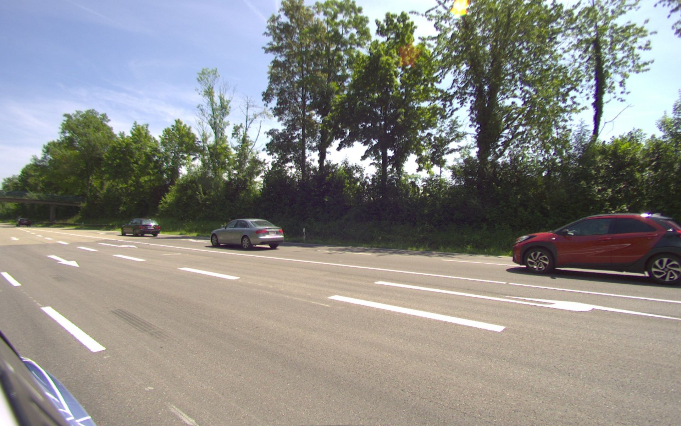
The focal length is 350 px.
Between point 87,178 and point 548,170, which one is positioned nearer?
point 548,170

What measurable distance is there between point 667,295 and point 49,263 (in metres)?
17.0

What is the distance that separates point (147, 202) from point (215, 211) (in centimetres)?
2020

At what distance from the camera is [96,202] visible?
218ft

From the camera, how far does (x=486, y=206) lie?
19708 mm

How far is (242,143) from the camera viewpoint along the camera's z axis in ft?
121

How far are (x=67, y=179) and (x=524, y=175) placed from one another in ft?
265

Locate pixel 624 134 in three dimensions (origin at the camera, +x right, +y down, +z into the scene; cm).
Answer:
(1464, -379, 1793)

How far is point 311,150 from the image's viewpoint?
28716 mm

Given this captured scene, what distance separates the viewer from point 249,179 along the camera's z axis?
36.8 m

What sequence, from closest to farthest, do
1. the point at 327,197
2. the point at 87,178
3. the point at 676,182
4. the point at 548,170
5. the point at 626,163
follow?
the point at 676,182 → the point at 626,163 → the point at 548,170 → the point at 327,197 → the point at 87,178

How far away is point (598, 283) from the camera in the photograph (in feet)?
25.8

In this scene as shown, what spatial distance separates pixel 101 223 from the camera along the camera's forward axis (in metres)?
61.2

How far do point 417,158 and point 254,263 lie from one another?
16206 millimetres

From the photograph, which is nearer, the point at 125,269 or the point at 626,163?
the point at 125,269

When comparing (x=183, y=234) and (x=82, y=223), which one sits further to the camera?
(x=82, y=223)

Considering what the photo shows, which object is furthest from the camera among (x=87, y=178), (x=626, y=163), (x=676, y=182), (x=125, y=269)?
(x=87, y=178)

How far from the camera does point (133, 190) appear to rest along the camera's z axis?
53566 millimetres

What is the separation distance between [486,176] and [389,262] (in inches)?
430

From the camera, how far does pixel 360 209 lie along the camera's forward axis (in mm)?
25051

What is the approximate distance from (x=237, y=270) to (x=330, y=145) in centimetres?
1958

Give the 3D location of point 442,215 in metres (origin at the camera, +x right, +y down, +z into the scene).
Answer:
(6.46, 0.19, 21.25)

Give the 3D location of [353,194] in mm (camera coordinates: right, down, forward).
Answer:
(1389, -1312, 27202)
